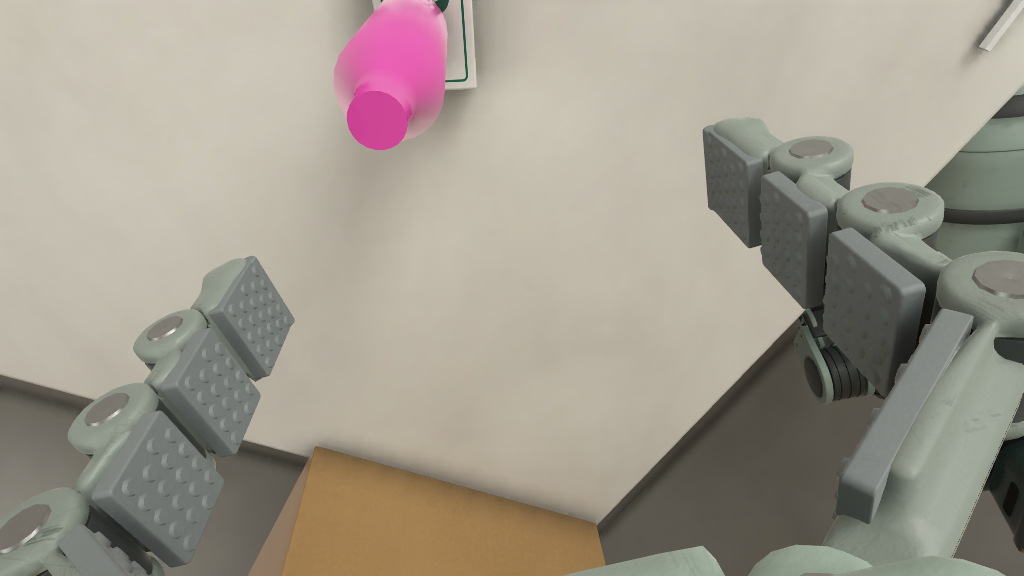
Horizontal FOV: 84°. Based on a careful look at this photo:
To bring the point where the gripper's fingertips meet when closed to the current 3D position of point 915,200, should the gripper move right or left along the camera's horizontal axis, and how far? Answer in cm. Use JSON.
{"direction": "right", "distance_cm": 7.2}

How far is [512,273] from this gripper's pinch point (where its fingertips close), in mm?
382

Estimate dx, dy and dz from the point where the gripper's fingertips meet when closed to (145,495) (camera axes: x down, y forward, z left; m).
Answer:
(0.050, -0.055, 0.053)

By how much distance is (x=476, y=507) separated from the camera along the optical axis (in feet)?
2.217

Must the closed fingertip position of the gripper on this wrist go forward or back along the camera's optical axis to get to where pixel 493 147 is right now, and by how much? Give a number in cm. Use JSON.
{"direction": "forward", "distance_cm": 31.4}

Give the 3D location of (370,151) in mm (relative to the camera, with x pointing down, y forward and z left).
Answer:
(-110, 456, 114)

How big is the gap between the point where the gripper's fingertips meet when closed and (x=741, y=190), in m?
0.063

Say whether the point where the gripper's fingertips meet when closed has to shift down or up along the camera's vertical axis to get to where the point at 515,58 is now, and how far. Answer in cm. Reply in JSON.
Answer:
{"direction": "up", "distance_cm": 15.7}

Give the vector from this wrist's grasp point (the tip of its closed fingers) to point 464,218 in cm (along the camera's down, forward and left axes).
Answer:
(-4.5, 34.7, 3.4)

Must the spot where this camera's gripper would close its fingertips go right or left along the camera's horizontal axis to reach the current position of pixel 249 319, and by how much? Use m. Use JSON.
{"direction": "left", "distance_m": 0.056}

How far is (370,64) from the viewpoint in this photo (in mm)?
228

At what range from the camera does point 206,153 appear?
44.6 centimetres

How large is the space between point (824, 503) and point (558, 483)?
97.1 cm

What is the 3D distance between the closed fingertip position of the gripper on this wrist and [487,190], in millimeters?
341

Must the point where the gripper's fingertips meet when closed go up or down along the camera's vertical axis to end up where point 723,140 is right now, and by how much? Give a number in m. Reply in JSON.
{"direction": "up", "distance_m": 0.018}

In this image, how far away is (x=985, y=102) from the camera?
47.8cm

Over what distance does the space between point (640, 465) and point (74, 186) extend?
638 millimetres

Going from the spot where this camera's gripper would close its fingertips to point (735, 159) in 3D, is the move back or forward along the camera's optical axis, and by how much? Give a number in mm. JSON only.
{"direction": "back", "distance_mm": 26}

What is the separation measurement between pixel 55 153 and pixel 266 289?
0.419 m

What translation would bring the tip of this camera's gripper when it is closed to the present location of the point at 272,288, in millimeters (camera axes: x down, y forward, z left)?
(16, 2, 56)
